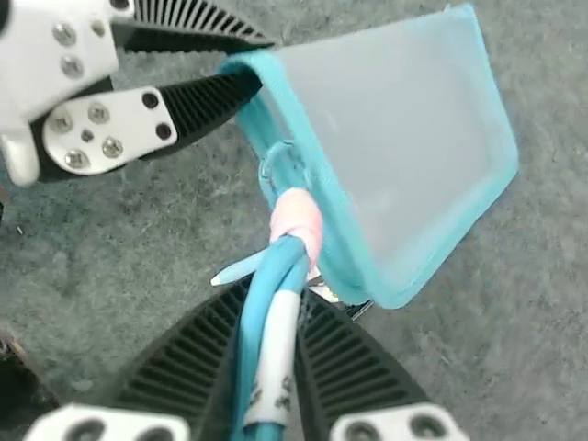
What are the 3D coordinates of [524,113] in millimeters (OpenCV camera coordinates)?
(166, -80, 311)

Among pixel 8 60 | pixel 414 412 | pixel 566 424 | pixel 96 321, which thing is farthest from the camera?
pixel 566 424

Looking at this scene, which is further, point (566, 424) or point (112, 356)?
point (566, 424)

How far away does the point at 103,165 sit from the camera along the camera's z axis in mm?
127

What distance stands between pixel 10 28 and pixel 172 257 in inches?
7.32

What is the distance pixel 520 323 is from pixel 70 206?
32.7 centimetres

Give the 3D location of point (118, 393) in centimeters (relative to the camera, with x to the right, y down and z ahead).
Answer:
(-3.5, 3.3, 7.9)

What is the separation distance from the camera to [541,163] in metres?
0.313

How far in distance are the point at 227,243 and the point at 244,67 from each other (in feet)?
0.455

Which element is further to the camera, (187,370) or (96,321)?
(96,321)

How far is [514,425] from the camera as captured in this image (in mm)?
313

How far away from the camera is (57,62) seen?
113mm

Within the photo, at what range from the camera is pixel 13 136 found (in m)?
0.107

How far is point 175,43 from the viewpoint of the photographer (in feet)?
0.500

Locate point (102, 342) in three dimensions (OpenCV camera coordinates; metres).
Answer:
(-0.130, 0.079, 0.270)

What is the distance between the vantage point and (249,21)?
170 millimetres

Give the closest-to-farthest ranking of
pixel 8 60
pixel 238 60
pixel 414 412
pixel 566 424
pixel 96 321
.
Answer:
pixel 414 412
pixel 8 60
pixel 238 60
pixel 96 321
pixel 566 424

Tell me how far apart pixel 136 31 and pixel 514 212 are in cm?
27.9

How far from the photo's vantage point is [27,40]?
0.108 metres

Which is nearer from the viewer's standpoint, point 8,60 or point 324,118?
point 8,60

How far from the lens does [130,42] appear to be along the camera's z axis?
0.144 m

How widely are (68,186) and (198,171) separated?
82mm
